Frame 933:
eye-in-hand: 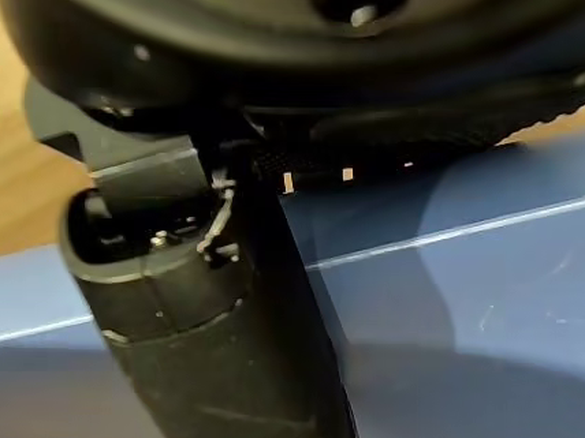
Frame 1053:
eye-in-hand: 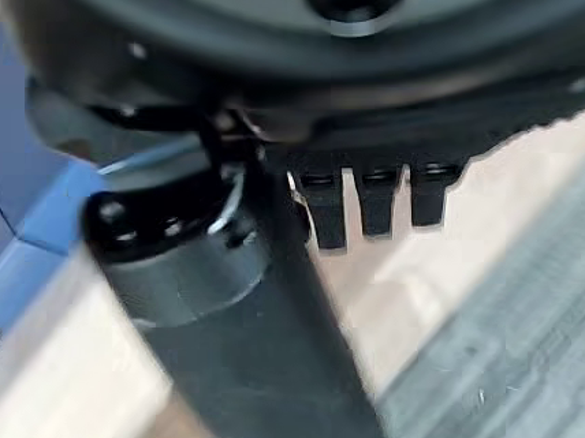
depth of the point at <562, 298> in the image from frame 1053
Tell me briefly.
Approximately 0.601 meters.
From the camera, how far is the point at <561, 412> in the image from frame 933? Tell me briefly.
Roughly 0.081 meters from the viewpoint.
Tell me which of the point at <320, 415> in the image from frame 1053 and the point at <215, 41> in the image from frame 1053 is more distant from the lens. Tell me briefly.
the point at <320, 415> in the image from frame 1053
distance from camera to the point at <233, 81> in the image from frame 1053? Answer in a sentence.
It's about 0.050 meters away.
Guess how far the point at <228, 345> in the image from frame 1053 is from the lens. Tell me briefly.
Maybe 0.063 meters.
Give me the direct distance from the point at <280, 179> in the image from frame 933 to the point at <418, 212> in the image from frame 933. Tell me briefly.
Best guess: 0.026 meters.
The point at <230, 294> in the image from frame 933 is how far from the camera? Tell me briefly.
Estimated at 0.058 meters.
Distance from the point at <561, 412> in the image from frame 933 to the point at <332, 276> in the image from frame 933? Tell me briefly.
Looks like 0.061 meters.
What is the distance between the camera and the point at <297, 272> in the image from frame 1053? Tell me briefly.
Approximately 0.066 meters.
